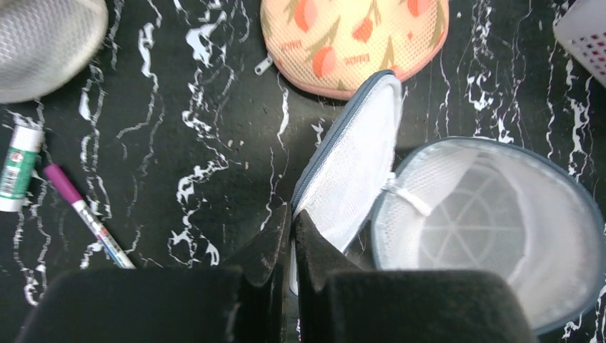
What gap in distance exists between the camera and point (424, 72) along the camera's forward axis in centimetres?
34.2

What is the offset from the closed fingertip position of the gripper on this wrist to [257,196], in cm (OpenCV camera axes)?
(-4.0, 0.4, 17.8)

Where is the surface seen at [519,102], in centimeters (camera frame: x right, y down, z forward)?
(25.9, -8.4, 35.7)

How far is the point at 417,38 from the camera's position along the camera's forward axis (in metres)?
0.281

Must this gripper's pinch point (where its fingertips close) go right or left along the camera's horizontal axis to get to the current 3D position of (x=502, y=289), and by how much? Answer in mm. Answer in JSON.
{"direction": "right", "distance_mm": 25}

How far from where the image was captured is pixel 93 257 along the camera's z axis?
0.311m

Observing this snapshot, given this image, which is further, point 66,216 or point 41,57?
point 66,216

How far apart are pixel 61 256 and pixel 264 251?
0.323 meters

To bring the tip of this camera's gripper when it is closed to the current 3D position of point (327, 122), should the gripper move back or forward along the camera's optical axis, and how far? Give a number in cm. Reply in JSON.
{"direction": "forward", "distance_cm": 18.3}

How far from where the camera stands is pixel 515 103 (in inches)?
14.04

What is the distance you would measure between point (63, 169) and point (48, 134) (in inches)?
1.45

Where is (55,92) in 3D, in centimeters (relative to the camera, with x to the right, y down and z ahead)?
(-23.8, -8.1, 29.9)

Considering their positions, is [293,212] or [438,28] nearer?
[293,212]

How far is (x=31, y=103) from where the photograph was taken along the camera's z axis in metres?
0.297

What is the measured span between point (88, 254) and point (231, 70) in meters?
0.237

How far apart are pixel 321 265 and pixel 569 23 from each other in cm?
41.9

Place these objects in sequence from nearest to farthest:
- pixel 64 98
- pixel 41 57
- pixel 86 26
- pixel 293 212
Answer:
pixel 293 212 → pixel 41 57 → pixel 86 26 → pixel 64 98

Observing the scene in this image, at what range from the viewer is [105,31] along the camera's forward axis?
0.289 meters

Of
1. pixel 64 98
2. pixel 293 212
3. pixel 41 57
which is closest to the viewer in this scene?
pixel 293 212

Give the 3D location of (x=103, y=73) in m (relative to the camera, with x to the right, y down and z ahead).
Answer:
(-0.193, -0.101, 0.303)

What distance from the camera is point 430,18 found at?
11.01 inches

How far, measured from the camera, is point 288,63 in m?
0.301

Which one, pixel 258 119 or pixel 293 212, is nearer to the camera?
pixel 293 212

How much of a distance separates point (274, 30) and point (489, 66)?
25.0 centimetres

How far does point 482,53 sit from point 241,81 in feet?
0.895

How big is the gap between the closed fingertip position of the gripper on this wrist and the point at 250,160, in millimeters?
185

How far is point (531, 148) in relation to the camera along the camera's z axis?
361 millimetres
